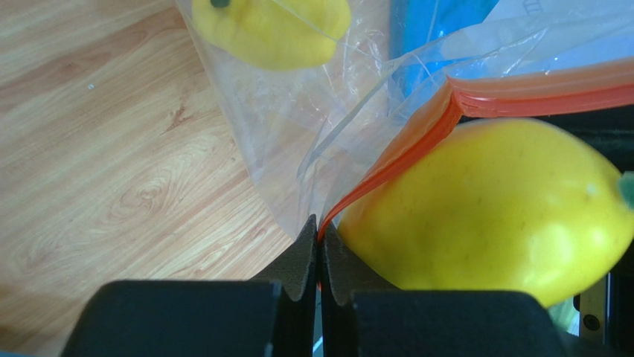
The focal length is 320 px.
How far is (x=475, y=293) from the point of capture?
33mm

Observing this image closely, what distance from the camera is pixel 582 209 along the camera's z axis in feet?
0.28

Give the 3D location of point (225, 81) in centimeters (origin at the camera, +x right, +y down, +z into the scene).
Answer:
(-8.2, -8.5, 27.2)

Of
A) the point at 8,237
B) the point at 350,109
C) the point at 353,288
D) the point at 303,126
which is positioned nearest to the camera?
the point at 353,288

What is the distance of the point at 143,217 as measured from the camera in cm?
25.8

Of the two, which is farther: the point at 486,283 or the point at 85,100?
the point at 85,100

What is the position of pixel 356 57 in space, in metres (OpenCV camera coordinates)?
(0.037, -0.135, 0.349)

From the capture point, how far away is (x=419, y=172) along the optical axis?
4.01 inches

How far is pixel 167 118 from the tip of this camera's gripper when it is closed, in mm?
171

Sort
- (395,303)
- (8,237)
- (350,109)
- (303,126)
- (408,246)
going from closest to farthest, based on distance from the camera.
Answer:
(395,303) < (408,246) < (8,237) < (303,126) < (350,109)

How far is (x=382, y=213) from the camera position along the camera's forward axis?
10.5cm

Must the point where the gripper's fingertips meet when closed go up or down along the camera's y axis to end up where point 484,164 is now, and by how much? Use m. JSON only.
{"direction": "up", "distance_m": 0.023}

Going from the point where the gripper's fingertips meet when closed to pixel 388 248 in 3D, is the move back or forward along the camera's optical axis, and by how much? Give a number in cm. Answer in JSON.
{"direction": "back", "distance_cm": 4.8}

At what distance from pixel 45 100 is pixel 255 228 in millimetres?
200

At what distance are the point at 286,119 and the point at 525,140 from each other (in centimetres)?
24.2

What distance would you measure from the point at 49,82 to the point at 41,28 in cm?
3.1

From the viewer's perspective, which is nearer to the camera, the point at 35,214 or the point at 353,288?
the point at 353,288

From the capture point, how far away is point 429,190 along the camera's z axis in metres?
0.10

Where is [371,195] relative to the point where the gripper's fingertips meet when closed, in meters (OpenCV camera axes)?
(0.018, -0.014, -0.039)

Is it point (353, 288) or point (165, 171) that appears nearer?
point (353, 288)

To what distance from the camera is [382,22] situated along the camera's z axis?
37.0 centimetres

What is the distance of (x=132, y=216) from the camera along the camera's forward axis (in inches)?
9.94

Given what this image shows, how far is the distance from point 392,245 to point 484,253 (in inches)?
1.03

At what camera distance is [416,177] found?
10.2 cm

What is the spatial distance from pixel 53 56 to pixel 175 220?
14.2 cm

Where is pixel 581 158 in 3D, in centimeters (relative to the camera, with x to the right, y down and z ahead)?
(7.4, -0.6, 9.1)
